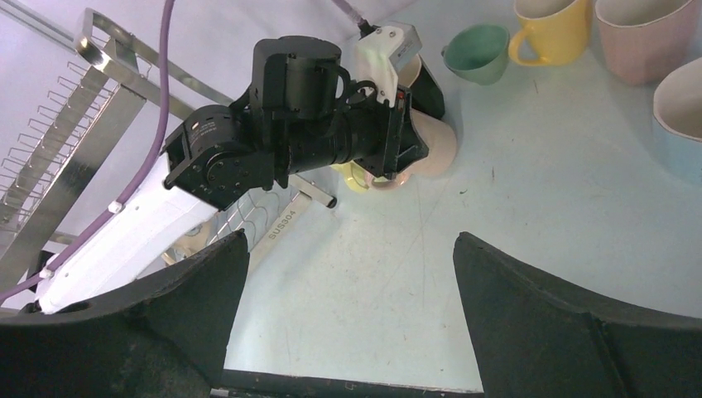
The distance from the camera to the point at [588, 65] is 0.47 metres.
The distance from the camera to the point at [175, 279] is 0.09 metres.
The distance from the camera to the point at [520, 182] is 0.46 metres.
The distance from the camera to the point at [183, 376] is 0.09 metres.
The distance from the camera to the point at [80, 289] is 0.31 metres.
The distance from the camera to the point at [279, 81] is 0.28 metres.
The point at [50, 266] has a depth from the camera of 0.33 metres.
